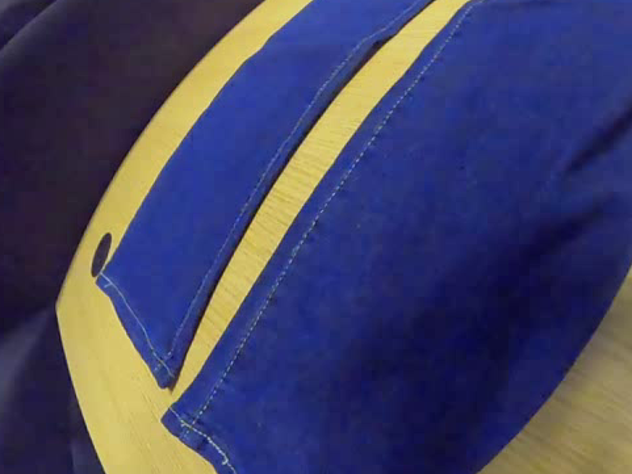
From the lens, pixel (555, 342) is about 11 cm away.
The camera sees pixel (214, 139) at a depth of 37 cm.
Seen from the camera, pixel (423, 326) lies at a depth of 15 cm.
The distance from the camera to pixel (547, 231) comes out to 13 cm.
The z-distance from the camera to pixel (334, 271) is 19 cm.
The camera sees pixel (511, 466) at a depth of 10 cm.
From the viewpoint of this photo, pixel (42, 365) is 52 cm away.
